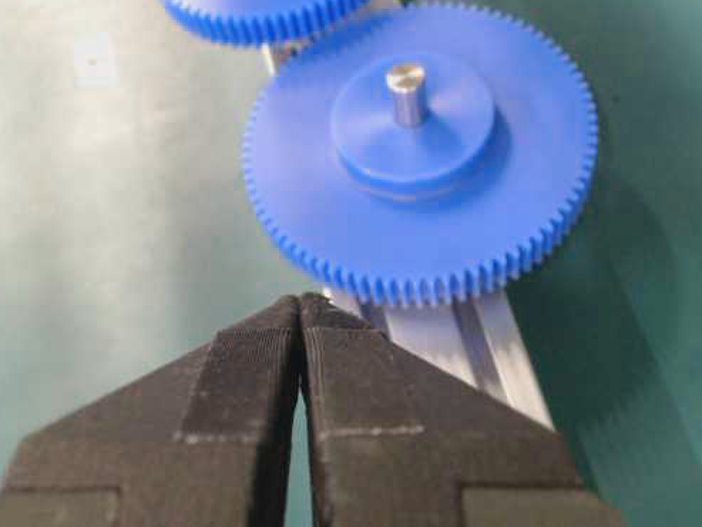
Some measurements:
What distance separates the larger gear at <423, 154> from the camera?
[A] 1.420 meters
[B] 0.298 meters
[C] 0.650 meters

B

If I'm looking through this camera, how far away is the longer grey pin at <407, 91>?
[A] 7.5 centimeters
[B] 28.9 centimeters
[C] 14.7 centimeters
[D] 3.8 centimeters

B

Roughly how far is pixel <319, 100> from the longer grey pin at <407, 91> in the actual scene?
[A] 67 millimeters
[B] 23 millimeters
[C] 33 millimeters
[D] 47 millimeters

D

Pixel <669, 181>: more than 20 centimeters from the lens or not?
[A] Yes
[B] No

A

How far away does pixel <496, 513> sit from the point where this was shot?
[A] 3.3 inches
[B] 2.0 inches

A

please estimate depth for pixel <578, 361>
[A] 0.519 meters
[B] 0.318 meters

B

